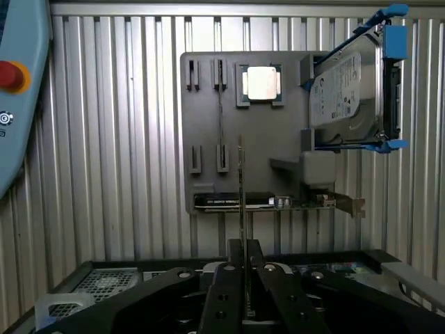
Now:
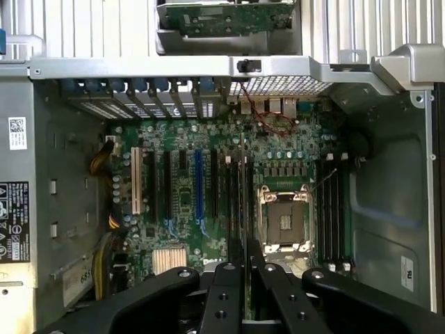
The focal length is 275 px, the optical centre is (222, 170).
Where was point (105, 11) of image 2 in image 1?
[133, 171]
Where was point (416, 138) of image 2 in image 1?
out of view
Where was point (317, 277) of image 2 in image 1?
on the gripper
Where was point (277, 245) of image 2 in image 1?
out of view
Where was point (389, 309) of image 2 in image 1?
on the gripper
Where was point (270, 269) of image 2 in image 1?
on the gripper
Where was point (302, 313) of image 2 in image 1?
on the gripper
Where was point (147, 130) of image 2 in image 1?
hidden
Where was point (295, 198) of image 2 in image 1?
out of view
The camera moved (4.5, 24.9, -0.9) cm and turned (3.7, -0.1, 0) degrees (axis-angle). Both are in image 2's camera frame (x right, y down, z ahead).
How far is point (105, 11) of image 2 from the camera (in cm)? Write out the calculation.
In image 1: (133, 171)
Lens distortion: small
With the camera's turn undone = (133, 171) rotated by (-3.7, 0.1, 0) degrees = (133, 189)
Shift in y = 189 − 11 = 178 px
Pixels from centre = 189 − 170 = 19 px
Depth = (focal length × move down − pixels from centre × move ahead) ÷ shift = (275 × 24.9 − 19 × (-0.9)) ÷ 178 = (6847.5 − (-17.1)) ÷ 178 = 6864.6 ÷ 178 = 38.6 cm
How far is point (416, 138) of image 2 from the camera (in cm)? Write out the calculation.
In image 1: out of view, so can't triangulate
Depth by eye ≈ 24.5 cm
